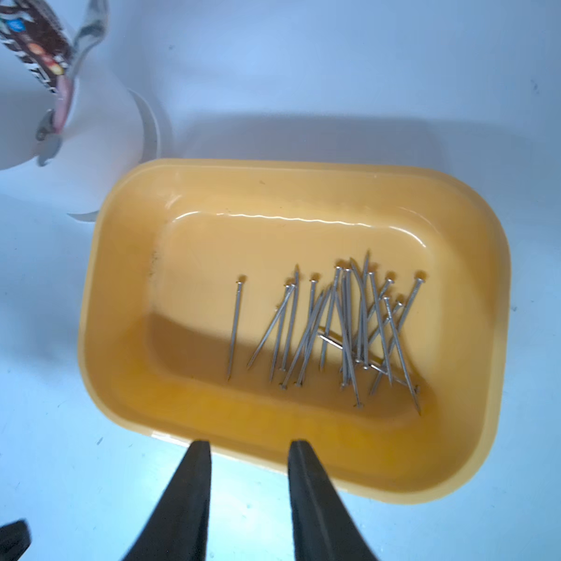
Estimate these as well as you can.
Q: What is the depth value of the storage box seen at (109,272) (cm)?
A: I'd estimate 22 cm.
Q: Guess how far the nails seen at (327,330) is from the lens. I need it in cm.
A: Close to 23 cm.
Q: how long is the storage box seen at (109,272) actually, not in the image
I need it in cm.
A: It measures roughly 24 cm.
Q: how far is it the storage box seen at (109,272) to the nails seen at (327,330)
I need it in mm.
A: I'd say 161 mm.
